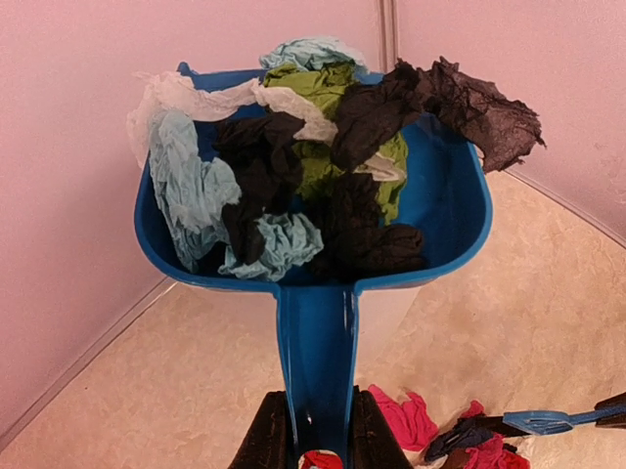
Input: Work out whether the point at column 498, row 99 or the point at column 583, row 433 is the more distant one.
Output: point at column 583, row 433
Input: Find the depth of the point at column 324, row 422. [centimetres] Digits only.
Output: 8.1
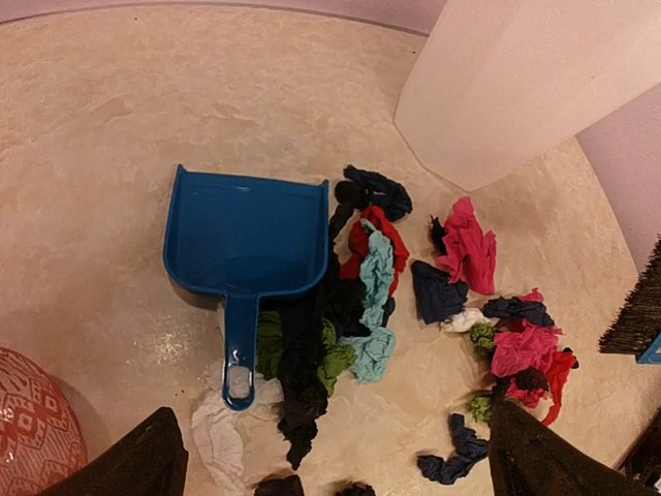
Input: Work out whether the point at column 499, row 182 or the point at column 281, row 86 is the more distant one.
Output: point at column 499, row 182
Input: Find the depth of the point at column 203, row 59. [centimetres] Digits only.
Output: 34.4
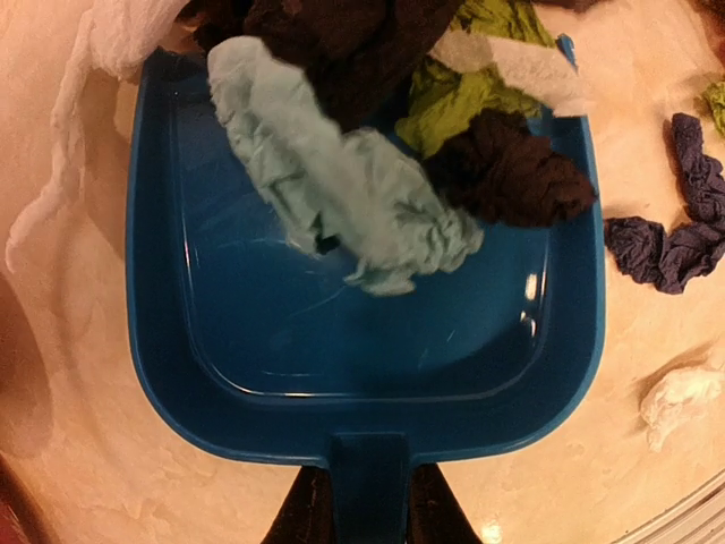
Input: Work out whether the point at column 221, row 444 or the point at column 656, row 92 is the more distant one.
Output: point at column 656, row 92
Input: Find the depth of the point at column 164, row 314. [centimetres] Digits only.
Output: 9.5
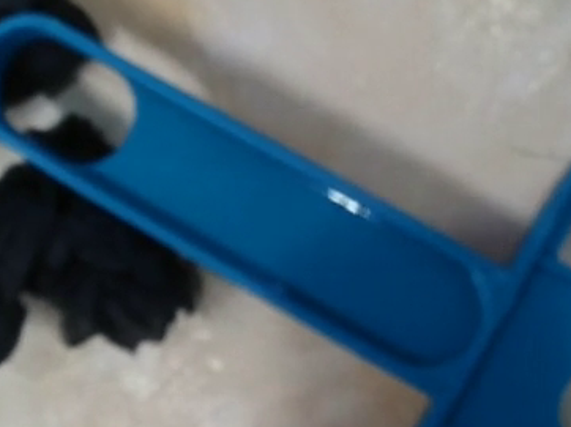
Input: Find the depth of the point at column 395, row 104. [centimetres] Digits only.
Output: 10.9
